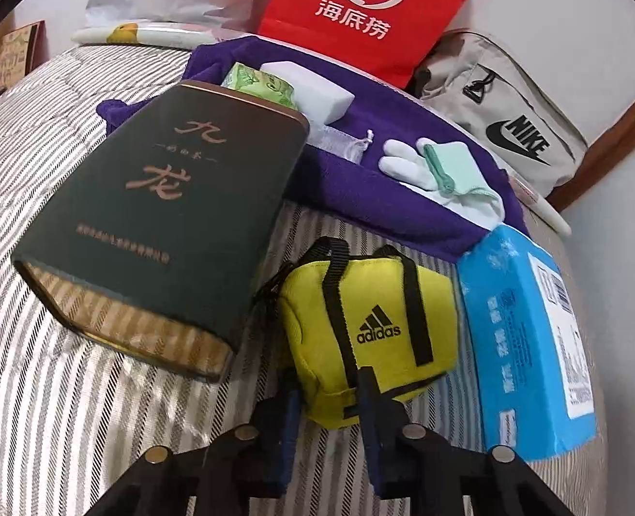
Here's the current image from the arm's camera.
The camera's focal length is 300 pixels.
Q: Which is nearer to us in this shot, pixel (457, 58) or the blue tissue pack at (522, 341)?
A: the blue tissue pack at (522, 341)
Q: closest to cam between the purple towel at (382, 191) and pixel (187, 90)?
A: pixel (187, 90)
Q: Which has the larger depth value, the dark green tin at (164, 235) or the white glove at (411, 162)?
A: the white glove
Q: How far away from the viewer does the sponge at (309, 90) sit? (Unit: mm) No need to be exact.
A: 229 millimetres
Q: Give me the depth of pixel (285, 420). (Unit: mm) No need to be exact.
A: 81 millimetres
